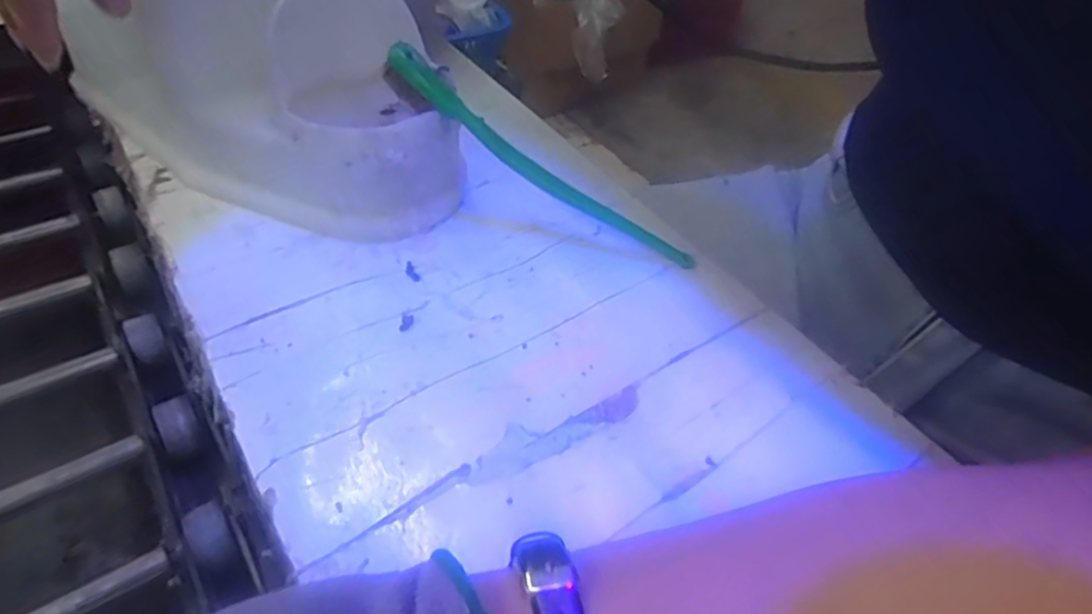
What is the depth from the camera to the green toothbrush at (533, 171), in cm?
33.0
